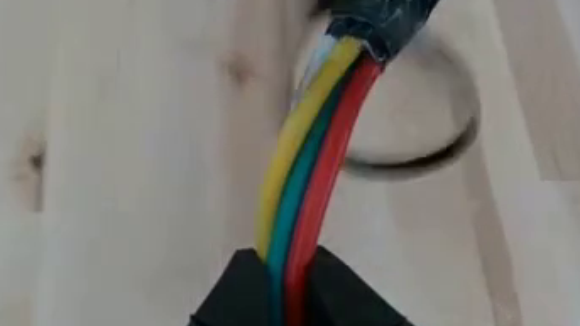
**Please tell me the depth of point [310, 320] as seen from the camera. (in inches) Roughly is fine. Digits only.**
3

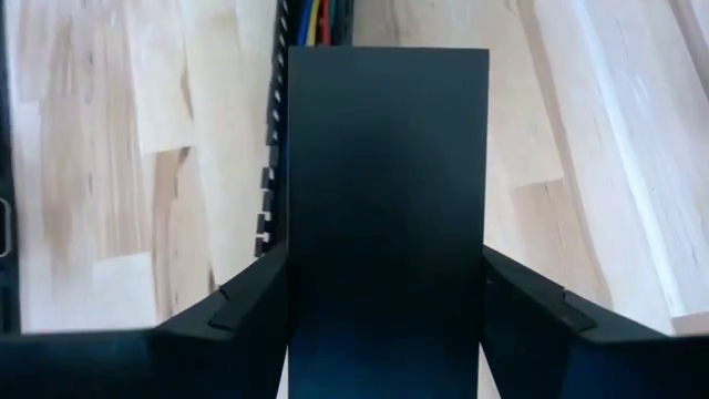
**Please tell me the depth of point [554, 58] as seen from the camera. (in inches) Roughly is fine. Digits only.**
11

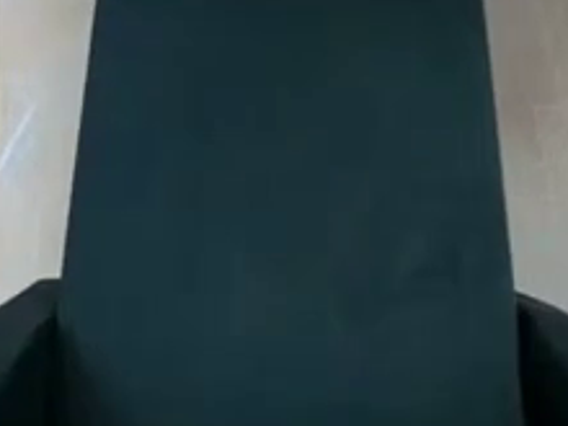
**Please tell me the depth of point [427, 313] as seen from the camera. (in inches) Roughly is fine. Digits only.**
3

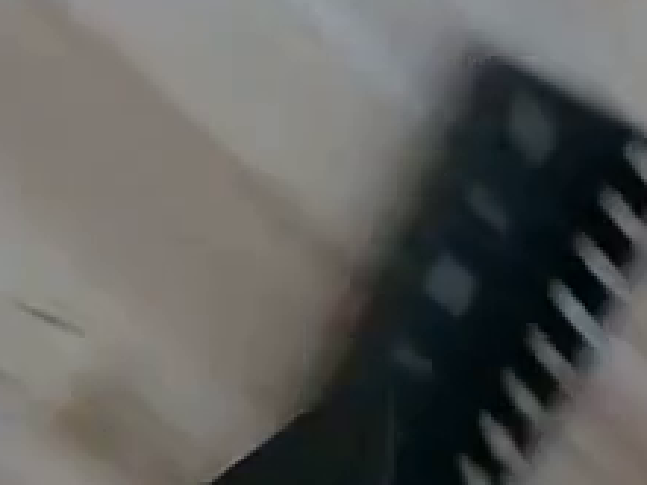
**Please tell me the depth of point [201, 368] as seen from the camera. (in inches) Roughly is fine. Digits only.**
11

